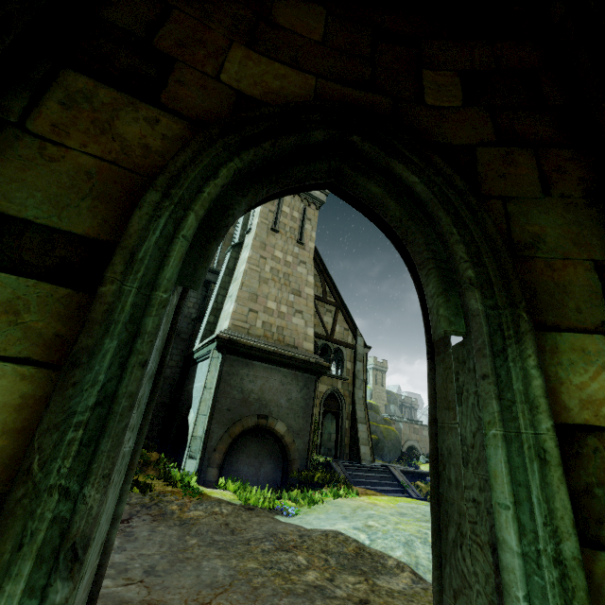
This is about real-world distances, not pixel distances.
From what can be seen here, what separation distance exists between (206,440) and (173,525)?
12.1ft

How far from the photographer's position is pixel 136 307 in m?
1.15

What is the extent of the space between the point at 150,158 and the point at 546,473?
2060 mm

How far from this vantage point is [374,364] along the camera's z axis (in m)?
58.8

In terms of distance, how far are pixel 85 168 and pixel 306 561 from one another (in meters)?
6.91

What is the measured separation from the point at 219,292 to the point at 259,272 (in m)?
2.22

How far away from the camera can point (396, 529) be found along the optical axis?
7043 mm

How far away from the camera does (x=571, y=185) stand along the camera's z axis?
171 cm

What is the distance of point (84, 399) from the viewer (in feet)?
3.17

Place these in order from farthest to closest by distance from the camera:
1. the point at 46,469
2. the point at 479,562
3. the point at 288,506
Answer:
the point at 288,506 > the point at 479,562 > the point at 46,469

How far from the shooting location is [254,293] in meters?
13.6

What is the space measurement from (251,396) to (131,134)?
36.7 ft

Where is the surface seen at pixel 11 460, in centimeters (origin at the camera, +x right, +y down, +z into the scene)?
(-84, 46, 87)

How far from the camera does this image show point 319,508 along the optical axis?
897 cm

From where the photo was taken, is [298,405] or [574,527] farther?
[298,405]

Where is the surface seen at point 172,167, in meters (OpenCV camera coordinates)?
(-0.57, -0.59, 1.32)

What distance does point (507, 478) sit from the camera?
1151mm

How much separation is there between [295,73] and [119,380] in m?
2.05

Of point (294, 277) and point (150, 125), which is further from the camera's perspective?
point (294, 277)

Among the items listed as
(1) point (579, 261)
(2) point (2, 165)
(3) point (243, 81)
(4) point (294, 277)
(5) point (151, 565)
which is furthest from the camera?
(4) point (294, 277)

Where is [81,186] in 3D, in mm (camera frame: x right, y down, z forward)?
(-876, -460, 1201)

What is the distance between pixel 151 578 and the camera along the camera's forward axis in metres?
4.34
